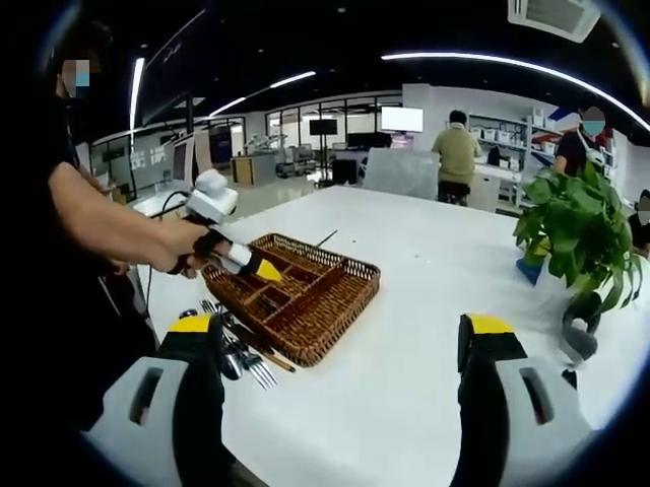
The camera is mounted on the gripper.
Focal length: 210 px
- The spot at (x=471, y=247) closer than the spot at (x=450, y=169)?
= Yes.
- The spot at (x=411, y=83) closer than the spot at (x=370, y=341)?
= No.
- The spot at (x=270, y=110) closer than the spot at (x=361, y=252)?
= No.
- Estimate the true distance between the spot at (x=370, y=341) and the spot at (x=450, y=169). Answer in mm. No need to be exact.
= 2185
